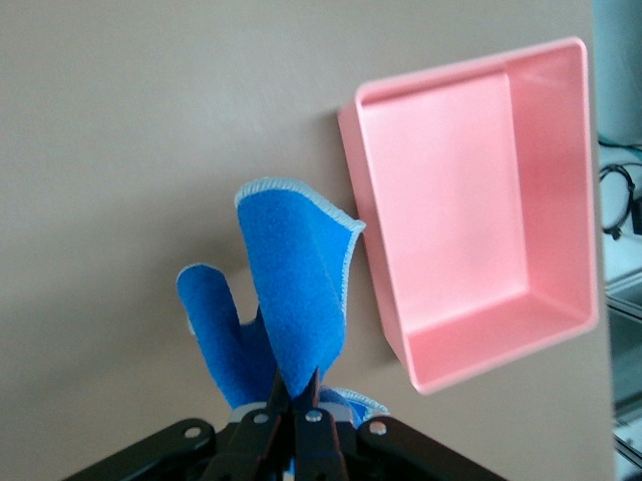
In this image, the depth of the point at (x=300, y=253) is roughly 15.5 cm.
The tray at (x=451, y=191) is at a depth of 47.9 cm.
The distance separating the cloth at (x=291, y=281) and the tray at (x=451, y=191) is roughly 37.9 cm.
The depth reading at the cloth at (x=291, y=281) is 15.0 cm.
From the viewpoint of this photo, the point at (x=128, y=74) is 37.5 cm away.
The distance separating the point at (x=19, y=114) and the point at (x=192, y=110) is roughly 15.6 cm.
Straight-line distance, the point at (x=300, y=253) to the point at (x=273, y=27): 33.1 cm.
